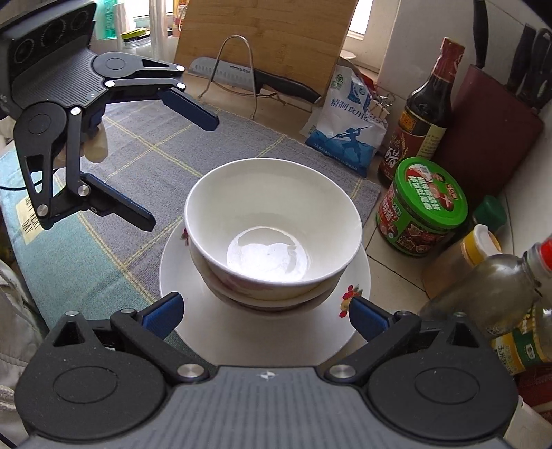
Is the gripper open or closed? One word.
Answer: Open
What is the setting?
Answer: A kitchen counter
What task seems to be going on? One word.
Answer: Stacking
Which one's further back, the cutting board at (269,41) or the bowls at (272,221)? Tell me briefly.
Answer: Farther: the cutting board
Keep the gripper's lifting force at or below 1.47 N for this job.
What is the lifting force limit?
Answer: 1.47 N
Who's farther from the camera here, the spot at pixel (106,123) or the spot at pixel (116,66)? Tell me briefly.
Answer: I think the spot at pixel (106,123).
how far between the mat at (137,155) and the bowls at (272,221)
Tell me briefly.
Answer: approx 28.2 centimeters
Is the spot at pixel (411,209) more remote from the camera than the mat at (137,155)? Write 1 for yes and 0 for no.
Answer: 0
